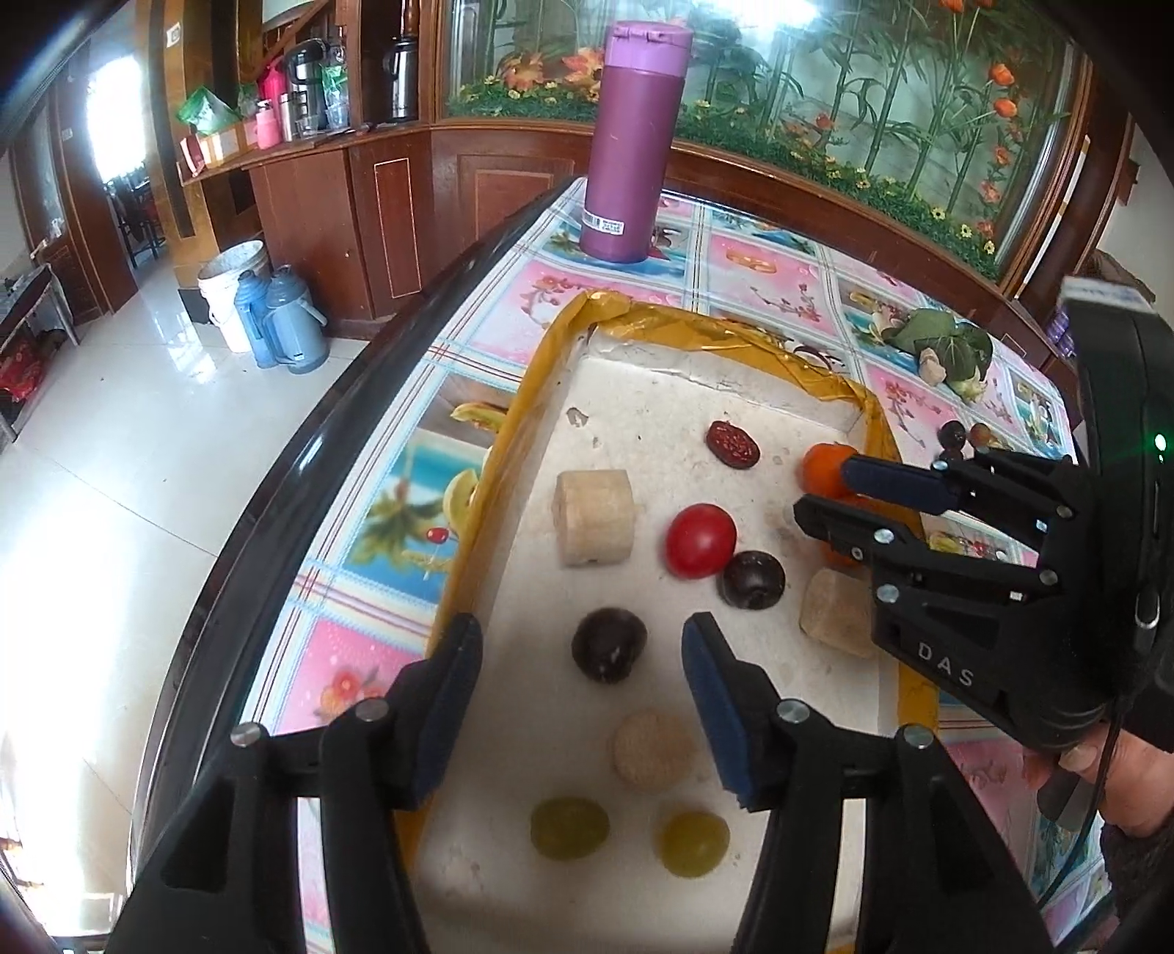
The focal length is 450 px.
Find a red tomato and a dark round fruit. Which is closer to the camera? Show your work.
Red tomato: at (703, 534), depth ≈ 17.2 cm
Dark round fruit: at (609, 641), depth ≈ 15.0 cm
Compare the depths: 15.0 < 17.2
Answer: dark round fruit
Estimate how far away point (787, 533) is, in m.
0.206
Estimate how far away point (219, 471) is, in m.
1.040
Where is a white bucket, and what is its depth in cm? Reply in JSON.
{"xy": [234, 263], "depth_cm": 108.2}
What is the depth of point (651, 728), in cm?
13.9
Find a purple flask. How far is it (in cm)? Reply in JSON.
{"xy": [633, 170], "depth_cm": 27.5}
